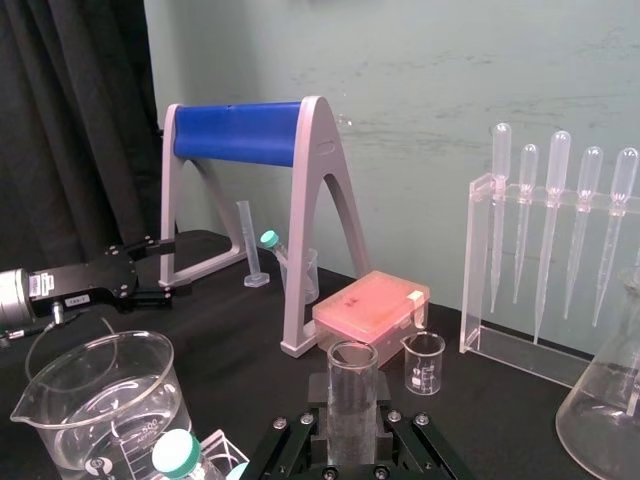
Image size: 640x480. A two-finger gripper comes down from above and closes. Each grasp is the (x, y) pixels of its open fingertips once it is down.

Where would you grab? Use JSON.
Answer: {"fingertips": [[392, 365], [455, 369]]}

